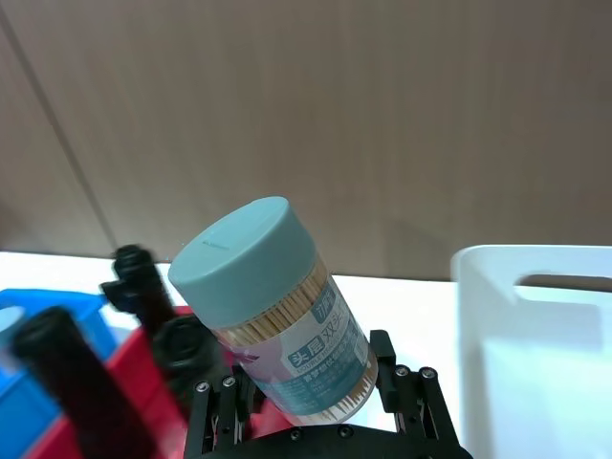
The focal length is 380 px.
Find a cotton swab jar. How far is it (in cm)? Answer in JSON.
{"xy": [251, 276], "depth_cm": 10.5}
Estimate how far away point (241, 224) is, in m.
0.124
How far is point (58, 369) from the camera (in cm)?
25.8
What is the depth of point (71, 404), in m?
0.272
